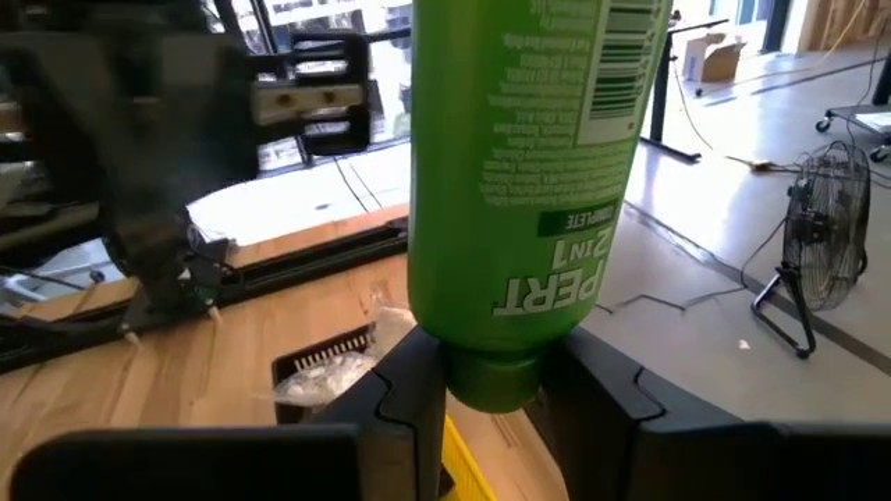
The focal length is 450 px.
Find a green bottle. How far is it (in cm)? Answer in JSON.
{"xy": [533, 70], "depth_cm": 6.3}
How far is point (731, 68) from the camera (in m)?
4.046
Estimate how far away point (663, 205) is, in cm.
239.5
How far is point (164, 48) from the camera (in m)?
0.161
